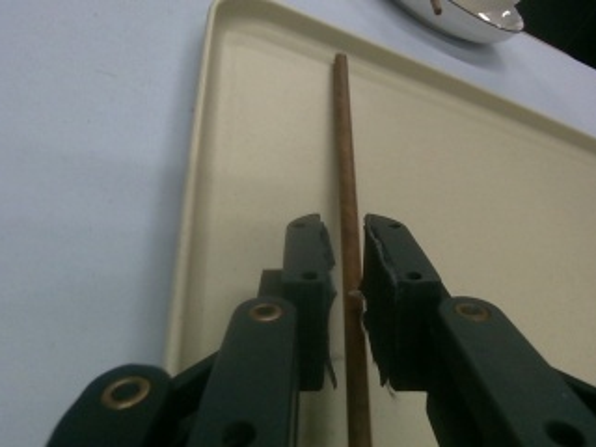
What's the depth to pixel 75,423? 0.051 metres.
Give me the direct distance from pixel 460,202 to pixel 75,423. 0.186 metres.
Straight-line distance, pixel 542,19 to pixel 71,172? 1.611 metres.
What's nearer the camera in this picture, pixel 220,284 or pixel 542,19? Pixel 220,284.
Say whether pixel 101,267 sits closer to the lens than pixel 541,23 does. Answer yes or no. Yes.
What's farther from the viewpoint: pixel 71,172 or pixel 460,202? Pixel 460,202.
